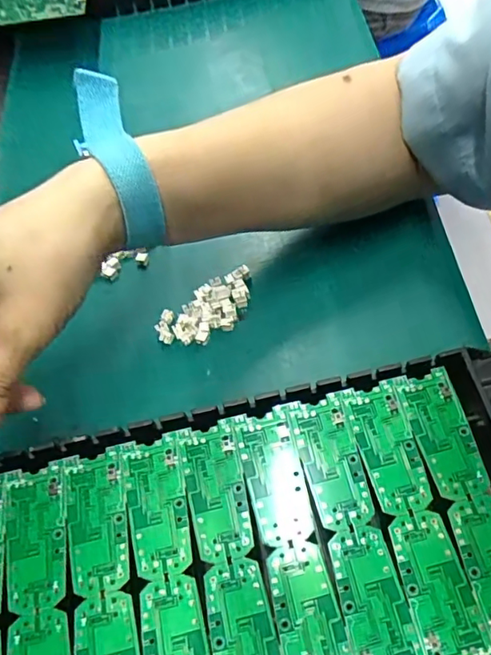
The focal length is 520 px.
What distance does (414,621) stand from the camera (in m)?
0.179

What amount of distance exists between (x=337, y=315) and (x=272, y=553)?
0.158 m

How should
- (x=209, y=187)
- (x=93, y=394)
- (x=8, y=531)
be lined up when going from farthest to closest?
(x=93, y=394) > (x=209, y=187) > (x=8, y=531)

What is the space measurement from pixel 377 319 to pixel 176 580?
0.191 m

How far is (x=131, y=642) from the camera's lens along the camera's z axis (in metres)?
0.191

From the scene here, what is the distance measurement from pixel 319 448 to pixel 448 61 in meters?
0.195

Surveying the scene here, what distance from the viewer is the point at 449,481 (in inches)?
8.21

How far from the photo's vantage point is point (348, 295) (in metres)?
0.318

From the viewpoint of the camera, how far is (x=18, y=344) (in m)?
0.225

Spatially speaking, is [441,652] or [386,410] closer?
[441,652]

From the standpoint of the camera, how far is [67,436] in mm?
290

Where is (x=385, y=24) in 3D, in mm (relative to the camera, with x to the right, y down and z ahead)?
(264, -546, 1043)

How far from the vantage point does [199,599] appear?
196 mm

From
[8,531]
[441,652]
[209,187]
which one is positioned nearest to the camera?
[441,652]

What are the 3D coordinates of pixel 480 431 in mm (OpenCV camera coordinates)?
(111, 49, 232)

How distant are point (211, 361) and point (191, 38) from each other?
0.329 metres

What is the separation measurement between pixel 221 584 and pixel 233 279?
0.183m

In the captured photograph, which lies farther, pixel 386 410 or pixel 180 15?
pixel 180 15

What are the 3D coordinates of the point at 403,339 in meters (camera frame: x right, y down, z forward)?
(0.097, 0.009, 0.316)

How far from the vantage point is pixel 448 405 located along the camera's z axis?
0.229 metres

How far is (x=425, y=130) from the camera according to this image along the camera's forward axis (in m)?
0.285

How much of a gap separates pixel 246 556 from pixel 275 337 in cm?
14.2

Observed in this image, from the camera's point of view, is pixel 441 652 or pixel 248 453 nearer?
pixel 441 652
